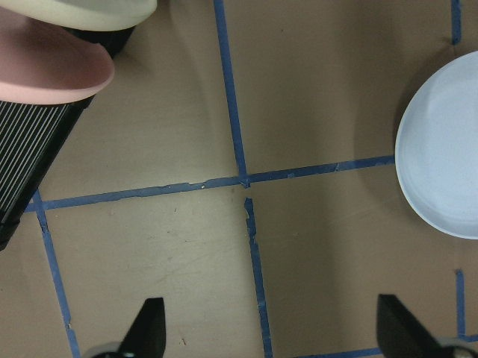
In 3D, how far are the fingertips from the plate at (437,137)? 31.9 cm
